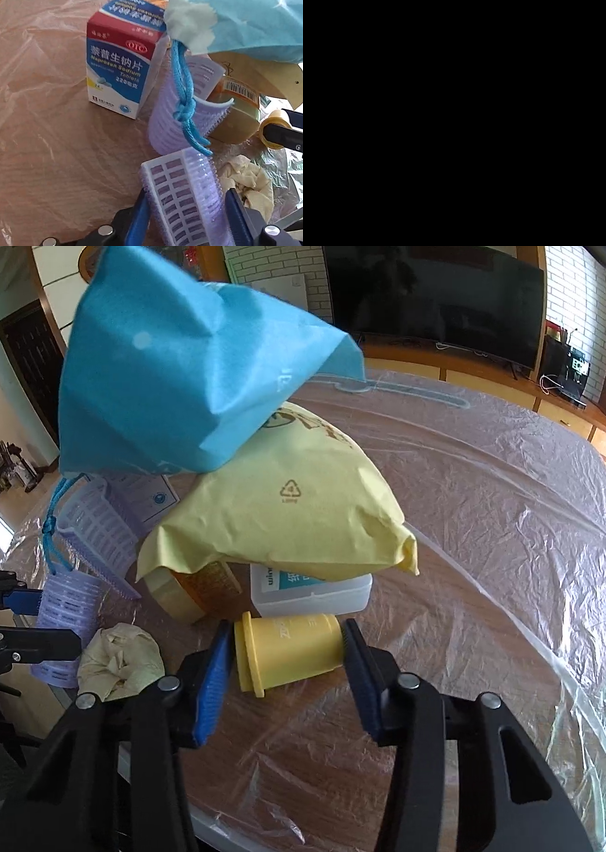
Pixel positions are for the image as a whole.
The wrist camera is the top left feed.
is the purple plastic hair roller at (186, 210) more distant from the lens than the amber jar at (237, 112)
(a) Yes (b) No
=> (b)
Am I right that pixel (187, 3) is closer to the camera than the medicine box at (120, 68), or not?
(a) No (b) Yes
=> (b)
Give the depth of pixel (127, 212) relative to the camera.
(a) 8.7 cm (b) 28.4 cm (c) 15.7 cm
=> (a)
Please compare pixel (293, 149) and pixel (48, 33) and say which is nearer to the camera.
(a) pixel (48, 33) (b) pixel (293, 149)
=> (b)
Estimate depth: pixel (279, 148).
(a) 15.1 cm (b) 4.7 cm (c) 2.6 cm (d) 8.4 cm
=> (a)
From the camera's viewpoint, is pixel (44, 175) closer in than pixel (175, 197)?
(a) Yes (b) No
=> (b)
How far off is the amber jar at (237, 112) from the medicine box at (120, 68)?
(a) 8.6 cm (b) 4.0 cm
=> (a)
